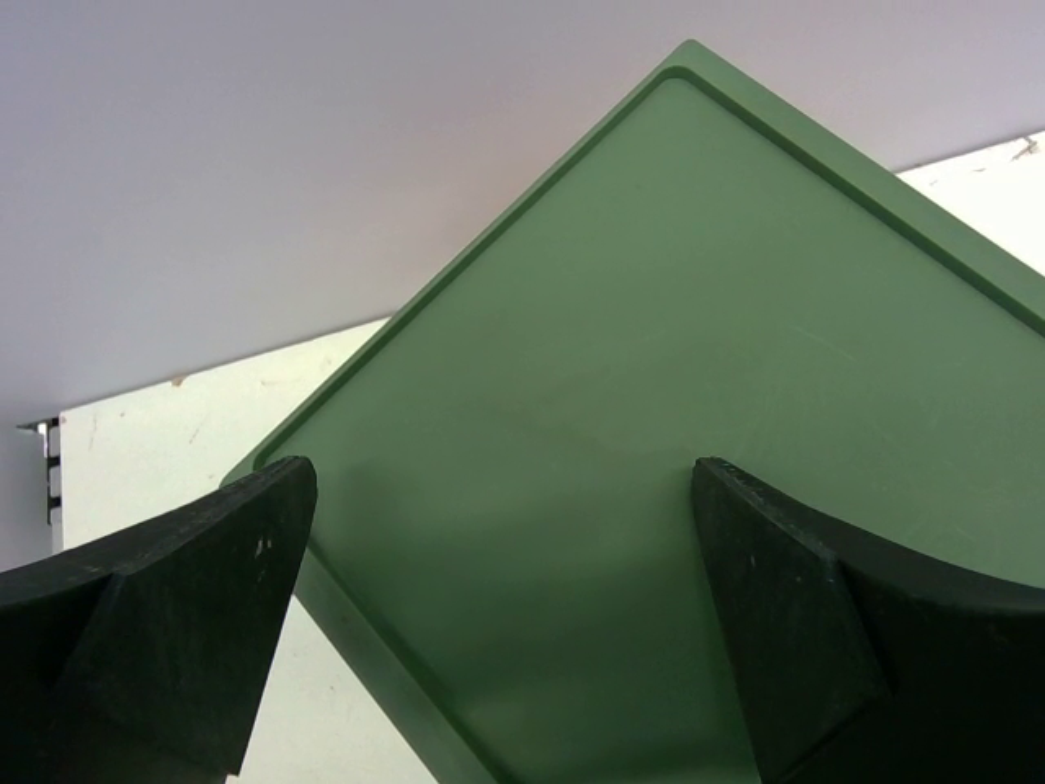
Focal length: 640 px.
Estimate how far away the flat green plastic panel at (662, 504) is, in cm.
14.8
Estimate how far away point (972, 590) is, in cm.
7.1
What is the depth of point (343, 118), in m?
0.25
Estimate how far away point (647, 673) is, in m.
0.14
